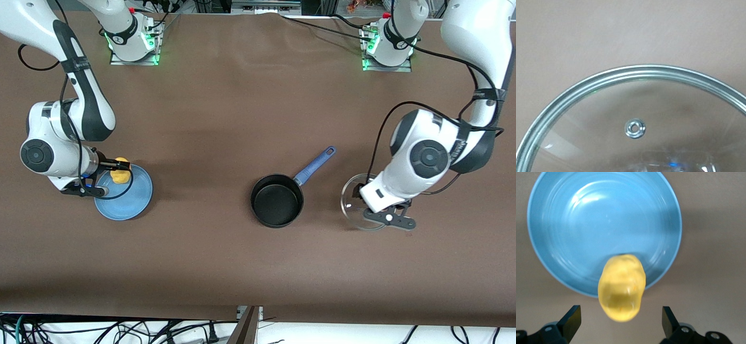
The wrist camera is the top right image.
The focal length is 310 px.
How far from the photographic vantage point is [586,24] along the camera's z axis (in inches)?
12.18

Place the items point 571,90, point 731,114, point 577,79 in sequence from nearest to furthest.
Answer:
point 571,90 → point 731,114 → point 577,79

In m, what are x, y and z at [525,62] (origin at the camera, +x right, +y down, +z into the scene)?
(-0.107, -0.023, 0.317)

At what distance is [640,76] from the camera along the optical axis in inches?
7.00

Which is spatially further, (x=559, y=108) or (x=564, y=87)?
(x=564, y=87)

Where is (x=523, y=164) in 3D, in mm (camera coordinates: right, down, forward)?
(-65, 48, 186)

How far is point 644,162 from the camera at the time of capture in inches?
11.54

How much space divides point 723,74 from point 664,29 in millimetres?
72

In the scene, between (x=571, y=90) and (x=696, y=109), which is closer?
(x=571, y=90)

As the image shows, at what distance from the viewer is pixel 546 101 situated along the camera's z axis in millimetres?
318

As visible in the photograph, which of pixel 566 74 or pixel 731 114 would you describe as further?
pixel 566 74

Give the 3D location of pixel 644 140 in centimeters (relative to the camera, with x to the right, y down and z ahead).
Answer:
(1.3, 5.2, 29.4)

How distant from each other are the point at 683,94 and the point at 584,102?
9.2cm

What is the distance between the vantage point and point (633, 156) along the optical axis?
29.4 centimetres

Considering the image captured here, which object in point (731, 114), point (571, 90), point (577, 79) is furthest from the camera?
point (577, 79)

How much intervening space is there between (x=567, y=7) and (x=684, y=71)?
179mm

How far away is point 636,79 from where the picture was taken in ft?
0.590

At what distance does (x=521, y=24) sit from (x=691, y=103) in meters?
0.186

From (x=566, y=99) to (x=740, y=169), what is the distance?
0.624ft

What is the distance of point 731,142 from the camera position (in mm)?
289

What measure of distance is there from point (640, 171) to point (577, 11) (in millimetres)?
168

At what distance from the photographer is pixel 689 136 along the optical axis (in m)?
0.291

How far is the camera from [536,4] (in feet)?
1.025
